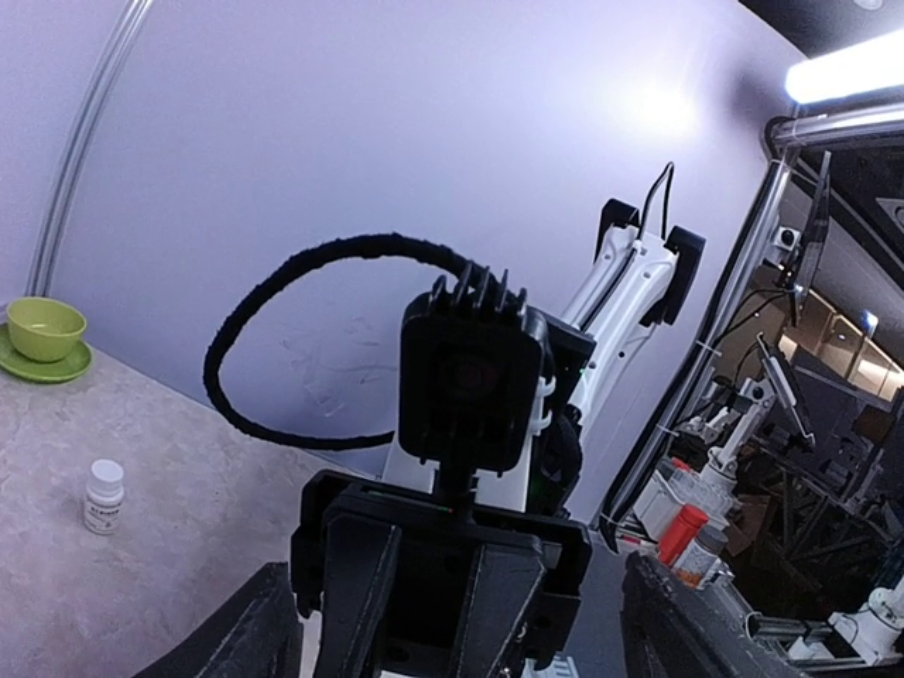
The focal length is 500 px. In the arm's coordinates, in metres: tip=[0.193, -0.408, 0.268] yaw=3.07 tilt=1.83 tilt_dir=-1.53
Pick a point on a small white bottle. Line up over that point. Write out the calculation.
Small white bottle: pixel (105, 496)
Spot straight below the gripper: below the picture
Error right in the picture ≈ -0.211 m
Error up in the picture ≈ 0.206 m
Picture right, in the arm's axes = (cos(yaw), sin(yaw)) = (cos(3.07), sin(3.07)) = (-0.997, 0.072)
Picture up, in the arm's axes = (-sin(yaw), cos(yaw)) = (-0.072, -0.997)
Move = error right × picture right + error up × picture up = -0.211 × (-0.997, 0.072) + 0.206 × (-0.072, -0.997) = (0.196, -0.221) m
Goal = tip + move = (0.193, -0.408) + (0.196, -0.221) = (0.389, -0.629) m
Length of the move = √(0.196² + (-0.221)²) = 0.295 m
Already lined up (within 0.02 m)? 0.295 ≥ 0.02, so no
